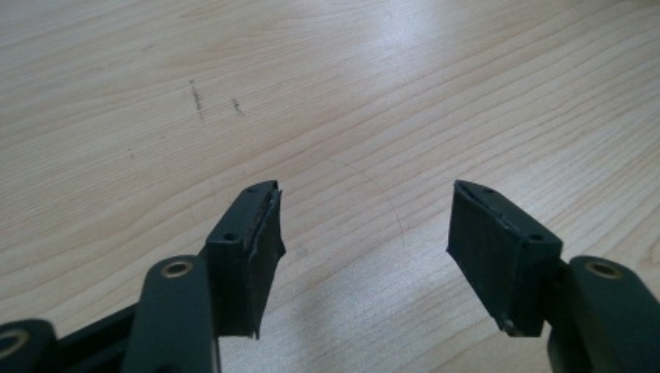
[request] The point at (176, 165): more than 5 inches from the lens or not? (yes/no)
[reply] yes
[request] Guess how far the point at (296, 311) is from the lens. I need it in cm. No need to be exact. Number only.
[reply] 13
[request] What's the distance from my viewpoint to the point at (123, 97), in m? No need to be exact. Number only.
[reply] 0.21
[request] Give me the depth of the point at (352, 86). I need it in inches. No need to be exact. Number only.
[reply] 8
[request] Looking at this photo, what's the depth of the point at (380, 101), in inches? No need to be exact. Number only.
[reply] 7
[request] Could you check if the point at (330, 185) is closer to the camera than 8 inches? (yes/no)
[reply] yes
